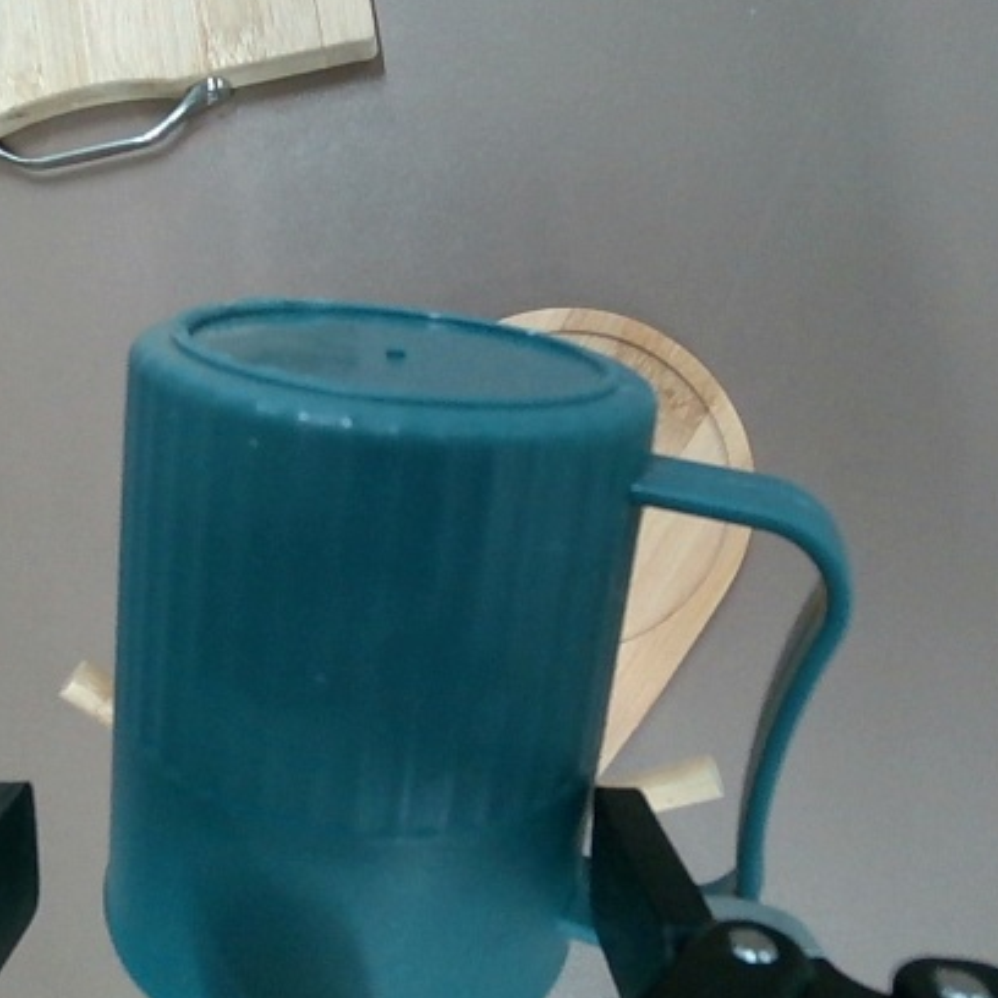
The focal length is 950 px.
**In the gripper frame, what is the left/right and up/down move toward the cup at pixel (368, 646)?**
10 mm right, 47 mm up

